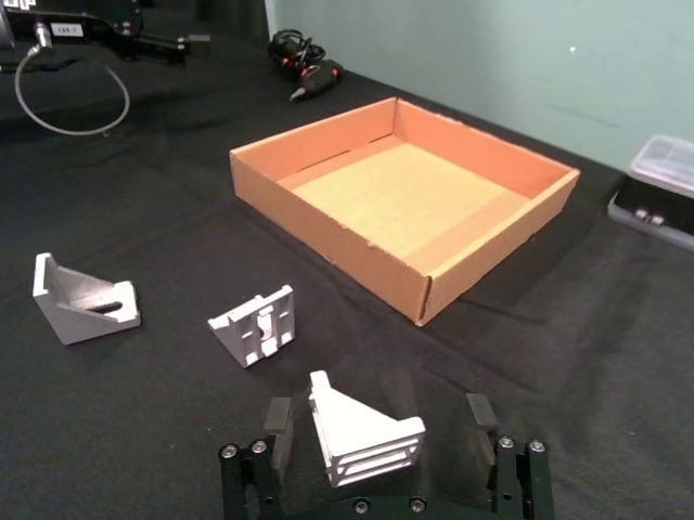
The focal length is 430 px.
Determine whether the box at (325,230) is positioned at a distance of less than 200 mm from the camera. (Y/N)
N.
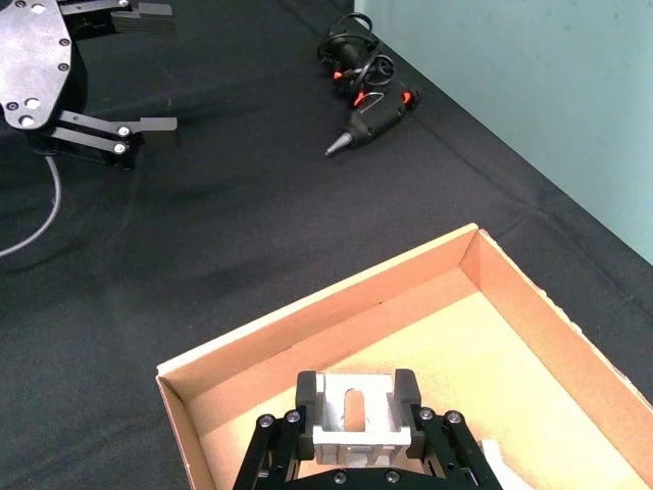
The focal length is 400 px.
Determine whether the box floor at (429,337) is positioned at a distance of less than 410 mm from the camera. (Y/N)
Y.
